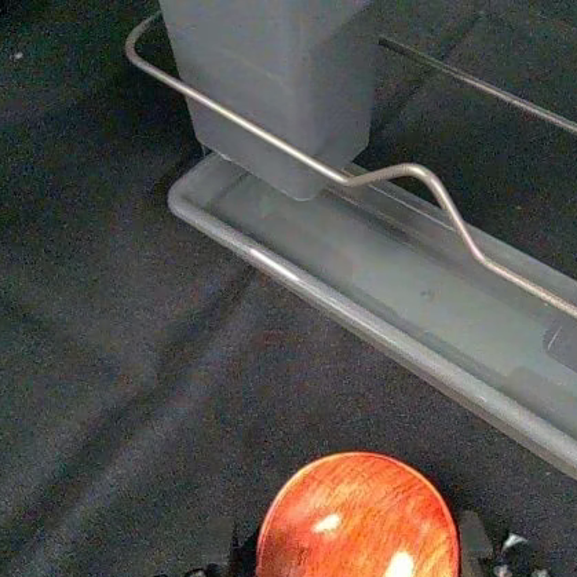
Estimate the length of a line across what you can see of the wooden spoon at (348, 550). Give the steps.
Physical span: about 6.2 cm
Edge pixels: (258, 555), (457, 546)
Span in pixels = sqrt((457 - 258)^2 + (555 - 546)^2) = 199 px
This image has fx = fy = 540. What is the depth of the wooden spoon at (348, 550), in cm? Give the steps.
Distance from the camera = focal length * physical span / span in pixels = 540 * 6.2 / 199 = 16.8 cm
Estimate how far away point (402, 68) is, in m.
0.298
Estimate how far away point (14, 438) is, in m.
0.209
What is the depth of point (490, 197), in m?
0.260
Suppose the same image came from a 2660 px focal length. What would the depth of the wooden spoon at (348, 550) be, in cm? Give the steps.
Distance from the camera = focal length * physical span / span in pixels = 2660 * 6.2 / 199 = 82.9 cm
